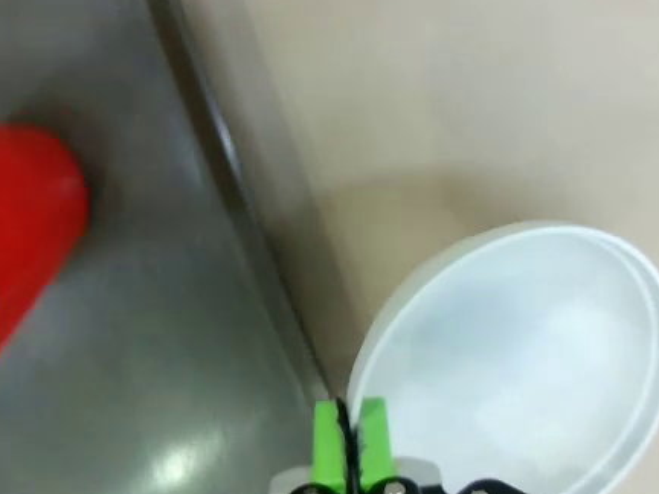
<question>Looking at this photo, is the point at 563,464 or the point at 6,491 farther from where the picture was taken?
(a) the point at 6,491 (b) the point at 563,464</question>
<answer>(a) the point at 6,491</answer>
<question>Estimate the real-world distance between the point at 630,447 and the point at 649,323.
(a) 50 mm (b) 107 mm (c) 231 mm</question>
<answer>(a) 50 mm</answer>
<question>Can you measure the point at 580,2 to the point at 635,29?
(a) 164 mm (b) 54 mm (c) 94 mm (d) 31 mm</question>
<answer>(d) 31 mm</answer>
<question>What is the depth value of the point at 441,365?
(a) 85 mm (b) 186 mm</question>
<answer>(b) 186 mm</answer>
<question>What is the distance between the camera and the point at 635,29?
(a) 756 mm (b) 1463 mm (c) 202 mm (d) 391 mm</question>
<answer>(c) 202 mm</answer>
<question>How far back from the lens is the point at 649,323?
(a) 115 mm (b) 173 mm</question>
<answer>(b) 173 mm</answer>
<question>Find the distance between the point at 630,447 and the camera.
(a) 181 mm (b) 261 mm</question>
<answer>(a) 181 mm</answer>
